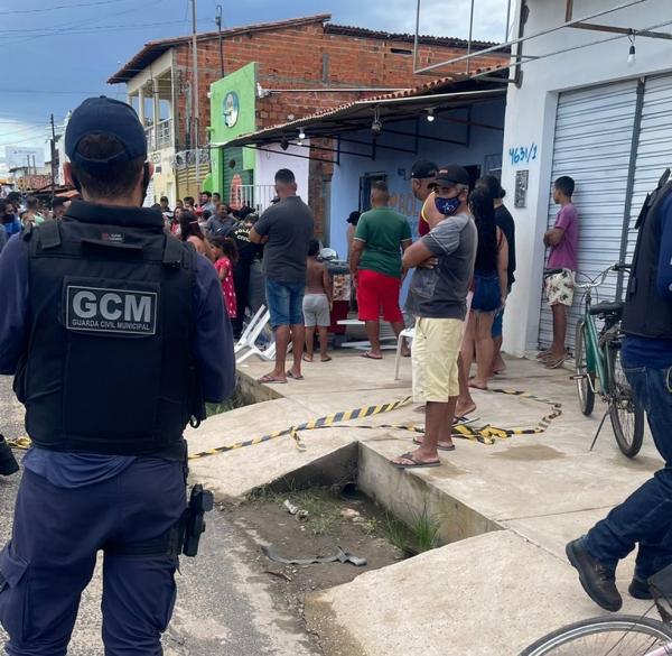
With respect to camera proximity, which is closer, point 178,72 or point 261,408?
point 261,408

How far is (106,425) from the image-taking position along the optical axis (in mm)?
1951

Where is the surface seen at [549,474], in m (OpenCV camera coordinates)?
(1.29, 0.89, 4.45)

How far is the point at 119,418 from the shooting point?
196 cm

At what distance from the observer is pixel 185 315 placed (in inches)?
78.7

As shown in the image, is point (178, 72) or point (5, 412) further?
point (178, 72)

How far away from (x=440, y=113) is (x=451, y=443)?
267 inches

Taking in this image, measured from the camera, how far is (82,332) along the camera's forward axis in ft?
6.23

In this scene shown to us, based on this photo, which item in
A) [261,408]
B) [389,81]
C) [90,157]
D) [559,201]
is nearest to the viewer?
[90,157]

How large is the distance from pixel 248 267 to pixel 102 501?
7473 millimetres

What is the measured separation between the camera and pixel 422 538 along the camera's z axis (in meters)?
4.10

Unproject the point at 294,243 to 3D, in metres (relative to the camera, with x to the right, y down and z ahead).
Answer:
(-0.39, -0.78, 6.82)

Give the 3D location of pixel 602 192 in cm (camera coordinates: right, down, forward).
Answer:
(259, -132, 715)

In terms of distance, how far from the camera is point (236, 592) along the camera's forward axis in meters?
3.70

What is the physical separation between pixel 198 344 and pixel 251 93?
58.7 ft

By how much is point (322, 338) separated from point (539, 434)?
125 inches

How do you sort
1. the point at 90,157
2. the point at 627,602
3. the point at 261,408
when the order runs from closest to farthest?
1. the point at 90,157
2. the point at 627,602
3. the point at 261,408

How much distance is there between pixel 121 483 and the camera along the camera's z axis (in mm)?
1962

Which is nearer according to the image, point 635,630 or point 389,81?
point 635,630

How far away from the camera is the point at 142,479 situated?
1992 millimetres

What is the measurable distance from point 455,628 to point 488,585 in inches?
11.9

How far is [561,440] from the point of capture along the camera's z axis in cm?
515

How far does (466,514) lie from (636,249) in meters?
1.75
